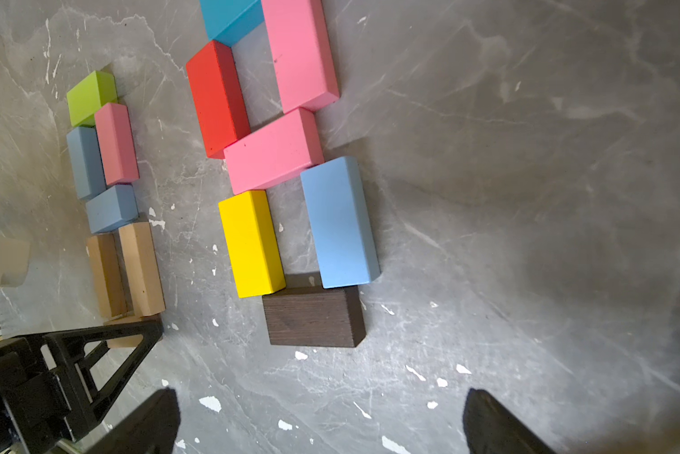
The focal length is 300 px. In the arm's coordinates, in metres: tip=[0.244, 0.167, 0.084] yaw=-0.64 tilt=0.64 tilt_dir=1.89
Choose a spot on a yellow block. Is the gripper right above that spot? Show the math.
Yellow block: at (246, 219)
Spot straight below the gripper: (393, 321)
Error right in the picture ~ -0.087 m
Error up in the picture ~ 0.048 m
Picture right, in the arm's axes = (cos(yaw), sin(yaw)) = (cos(-0.64), sin(-0.64)) = (0.802, -0.597)
Picture up, in the arm's axes = (-sin(yaw), cos(yaw)) = (0.597, 0.802)
Move = error right * picture right + error up * picture up = -0.087 * (0.802, -0.597) + 0.048 * (0.597, 0.802) = (-0.041, 0.090) m
New position = tip + move = (0.244, 0.167) + (-0.041, 0.090) = (0.203, 0.257) m
Distance to move = sqrt((-0.041)**2 + 0.090**2) = 0.099 m
Lined up (within 0.02 m)? 0.099 >= 0.02, so no
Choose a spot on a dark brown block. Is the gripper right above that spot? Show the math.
Dark brown block: at (312, 316)
Spot straight below the gripper: (393, 321)
Error right in the picture ~ -0.042 m
Error up in the picture ~ -0.001 m
Picture right, in the arm's axes = (cos(yaw), sin(yaw)) = (cos(-0.64), sin(-0.64)) = (0.802, -0.597)
Picture up, in the arm's axes = (-sin(yaw), cos(yaw)) = (0.597, 0.802)
Move = error right * picture right + error up * picture up = -0.042 * (0.802, -0.597) + (-0.001) * (0.597, 0.802) = (-0.034, 0.024) m
New position = tip + move = (0.244, 0.167) + (-0.034, 0.024) = (0.210, 0.191) m
Distance to move = sqrt((-0.034)**2 + 0.024**2) = 0.042 m
Lined up (within 0.02 m)? 0.042 >= 0.02, so no
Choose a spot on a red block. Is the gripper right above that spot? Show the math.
Red block: at (216, 92)
Spot straight below the gripper: (393, 321)
Error right in the picture ~ -0.108 m
Error up in the picture ~ 0.120 m
Picture right, in the arm's axes = (cos(yaw), sin(yaw)) = (cos(-0.64), sin(-0.64)) = (0.802, -0.597)
Picture up, in the arm's axes = (-sin(yaw), cos(yaw)) = (0.597, 0.802)
Move = error right * picture right + error up * picture up = -0.108 * (0.802, -0.597) + 0.120 * (0.597, 0.802) = (-0.015, 0.161) m
New position = tip + move = (0.244, 0.167) + (-0.015, 0.161) = (0.229, 0.328) m
Distance to move = sqrt((-0.015)**2 + 0.161**2) = 0.162 m
Lined up (within 0.02 m)? 0.162 >= 0.02, so no
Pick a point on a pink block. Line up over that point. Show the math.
Pink block: at (294, 17)
Spot straight below the gripper: (393, 321)
Error right in the picture ~ -0.049 m
Error up in the picture ~ 0.145 m
Picture right, in the arm's axes = (cos(yaw), sin(yaw)) = (cos(-0.64), sin(-0.64)) = (0.802, -0.597)
Picture up, in the arm's axes = (-sin(yaw), cos(yaw)) = (0.597, 0.802)
Move = error right * picture right + error up * picture up = -0.049 * (0.802, -0.597) + 0.145 * (0.597, 0.802) = (0.047, 0.146) m
New position = tip + move = (0.244, 0.167) + (0.047, 0.146) = (0.291, 0.313) m
Distance to move = sqrt(0.047**2 + 0.146**2) = 0.153 m
Lined up to begin with (within 0.02 m)? 0.153 >= 0.02, so no
